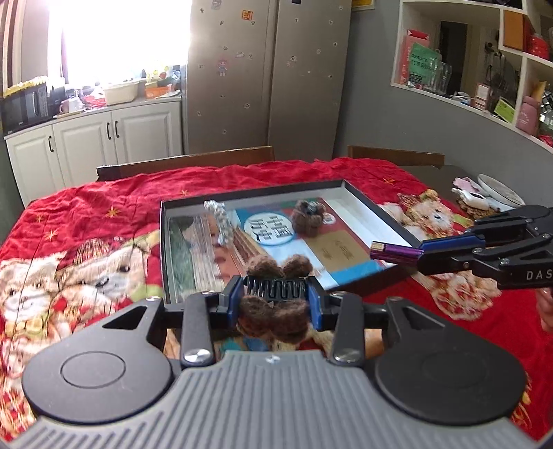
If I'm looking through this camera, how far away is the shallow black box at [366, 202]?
41.0 centimeters
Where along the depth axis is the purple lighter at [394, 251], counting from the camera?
18.5 centimeters
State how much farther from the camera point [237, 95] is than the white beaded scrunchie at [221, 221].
89.8 centimeters
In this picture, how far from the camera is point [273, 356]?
5.8 centimeters
